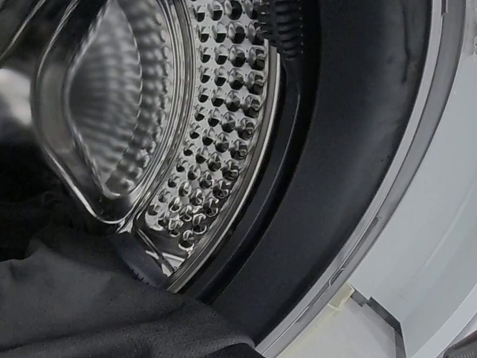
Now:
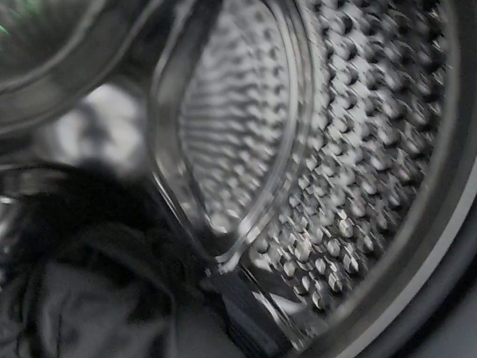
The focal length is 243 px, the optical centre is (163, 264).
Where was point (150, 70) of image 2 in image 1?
[40, 55]
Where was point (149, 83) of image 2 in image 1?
[38, 66]
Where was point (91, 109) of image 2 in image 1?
out of view
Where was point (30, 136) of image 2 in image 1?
out of view
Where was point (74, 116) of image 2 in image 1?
out of view
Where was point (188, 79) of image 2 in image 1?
[75, 62]
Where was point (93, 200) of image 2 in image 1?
out of view
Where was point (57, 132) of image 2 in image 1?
out of view
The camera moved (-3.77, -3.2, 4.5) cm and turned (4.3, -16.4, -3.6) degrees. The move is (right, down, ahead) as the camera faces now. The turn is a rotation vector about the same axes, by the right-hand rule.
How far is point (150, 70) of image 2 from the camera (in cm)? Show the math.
Same point in image 1: (40, 55)
Lens distortion: too large to triangulate
Depth ≈ 16.6 cm
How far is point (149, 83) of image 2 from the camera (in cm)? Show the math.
Same point in image 1: (38, 66)
Lens distortion: too large to triangulate
Depth ≈ 17.2 cm
